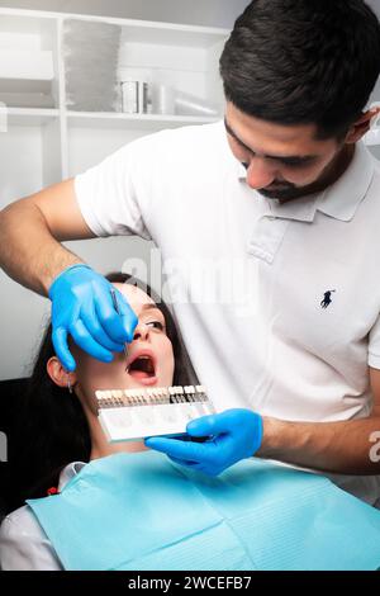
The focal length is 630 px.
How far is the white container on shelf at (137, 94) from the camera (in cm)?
212.3
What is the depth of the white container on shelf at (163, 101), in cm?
219.9
